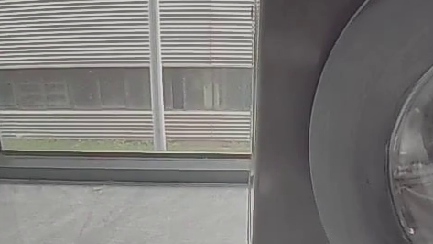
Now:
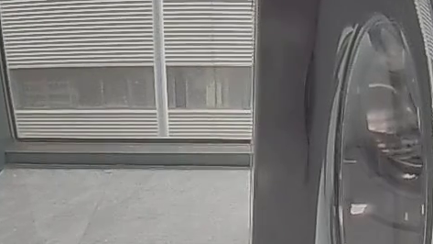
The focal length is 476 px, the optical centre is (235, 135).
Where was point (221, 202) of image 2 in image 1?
[216, 225]
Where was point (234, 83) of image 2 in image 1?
[234, 85]
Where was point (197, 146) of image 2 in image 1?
[192, 161]
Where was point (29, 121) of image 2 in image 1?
[21, 126]
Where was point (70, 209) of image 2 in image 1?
[57, 231]
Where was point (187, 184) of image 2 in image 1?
[182, 204]
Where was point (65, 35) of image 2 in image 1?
[53, 42]
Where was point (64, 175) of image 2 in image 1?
[52, 192]
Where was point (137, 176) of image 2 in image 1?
[129, 194]
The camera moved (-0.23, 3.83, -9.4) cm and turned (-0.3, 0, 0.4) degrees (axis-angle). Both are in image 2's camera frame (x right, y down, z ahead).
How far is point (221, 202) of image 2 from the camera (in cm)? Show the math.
In image 1: (216, 225)
Lens distortion: small
Without the rotation = (216, 225) rotated by (0.3, 0, -0.4) degrees = (217, 223)
Shift in y = 223 - 202 = 21 px
Pixels from centre = 223 - 135 = 88 px
Depth = (focal length * move down - pixels from centre * move ahead) / shift = (476 * 3.83 - 88 * (-9.4)) / 21 = (1823.08 - (-827.2)) / 21 = 2650.28 / 21 = 126.2 cm
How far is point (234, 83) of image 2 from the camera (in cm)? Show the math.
In image 1: (234, 85)
Lens distortion: small
Without the rotation = (234, 85) rotated by (0.3, 0, -0.4) degrees = (234, 82)
Shift in y = 82 - 83 = -1 px, too small to triangulate
Estimated depth ≈ 142.7 cm
